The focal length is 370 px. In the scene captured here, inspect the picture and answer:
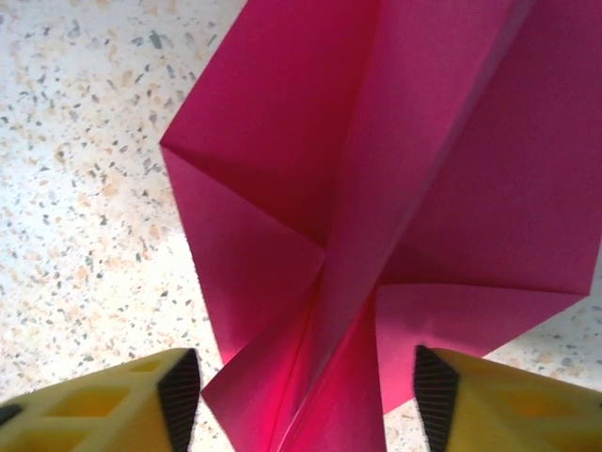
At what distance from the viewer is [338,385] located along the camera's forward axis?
0.287 feet

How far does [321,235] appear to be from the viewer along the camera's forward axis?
9.9 centimetres

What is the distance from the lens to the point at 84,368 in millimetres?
146

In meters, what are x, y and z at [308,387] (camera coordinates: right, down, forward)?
(0.001, 0.039, 0.090)

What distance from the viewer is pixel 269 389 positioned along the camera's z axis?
103mm

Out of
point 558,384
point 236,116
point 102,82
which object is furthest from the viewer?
point 102,82

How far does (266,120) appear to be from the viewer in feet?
0.300

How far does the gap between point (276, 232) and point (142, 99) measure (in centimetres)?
5.9

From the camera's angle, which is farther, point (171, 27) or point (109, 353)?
point (109, 353)

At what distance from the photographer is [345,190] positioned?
0.091 m

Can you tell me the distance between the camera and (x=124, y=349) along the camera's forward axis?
13.9 cm

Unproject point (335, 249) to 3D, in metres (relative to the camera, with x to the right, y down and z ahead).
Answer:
(0.008, 0.005, 0.094)

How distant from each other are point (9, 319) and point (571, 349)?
0.200 metres

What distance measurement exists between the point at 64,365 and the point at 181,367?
99mm

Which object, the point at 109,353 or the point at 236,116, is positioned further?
the point at 109,353

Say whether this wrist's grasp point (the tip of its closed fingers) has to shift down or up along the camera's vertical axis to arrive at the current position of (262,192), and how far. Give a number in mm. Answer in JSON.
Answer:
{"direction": "up", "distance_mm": 44}

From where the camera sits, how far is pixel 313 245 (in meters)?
0.100

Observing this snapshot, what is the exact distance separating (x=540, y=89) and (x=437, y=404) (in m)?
0.074

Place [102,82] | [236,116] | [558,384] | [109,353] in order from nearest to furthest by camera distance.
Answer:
[558,384], [236,116], [102,82], [109,353]

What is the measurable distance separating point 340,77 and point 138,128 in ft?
0.215

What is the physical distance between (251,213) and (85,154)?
2.57 inches

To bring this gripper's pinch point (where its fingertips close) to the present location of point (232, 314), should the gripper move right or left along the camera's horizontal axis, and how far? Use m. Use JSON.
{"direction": "left", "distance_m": 0.022}

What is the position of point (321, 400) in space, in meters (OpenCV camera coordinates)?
(0.005, 0.042, 0.089)

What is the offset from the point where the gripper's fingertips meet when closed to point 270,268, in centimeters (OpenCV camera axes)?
(-1.0, -2.4, 0.9)

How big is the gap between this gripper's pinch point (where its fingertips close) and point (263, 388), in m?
0.018

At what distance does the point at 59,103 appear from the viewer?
11.7 centimetres

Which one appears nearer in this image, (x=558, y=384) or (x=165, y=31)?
(x=558, y=384)
